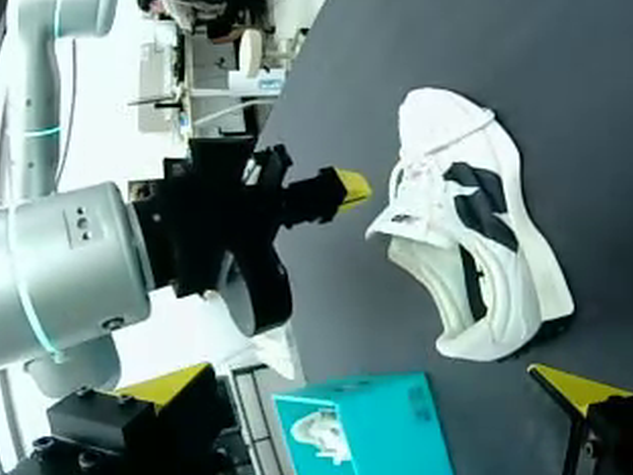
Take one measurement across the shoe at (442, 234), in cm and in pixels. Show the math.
Real size ≈ 13.8 cm
Edge pixels: (396, 263), (521, 186)
Size in the image = √((521 - 396)² + (263 - 186)²) = 147 px
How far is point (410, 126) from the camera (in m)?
0.442
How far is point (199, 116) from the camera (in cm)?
316.6
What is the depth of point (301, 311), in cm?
99.6
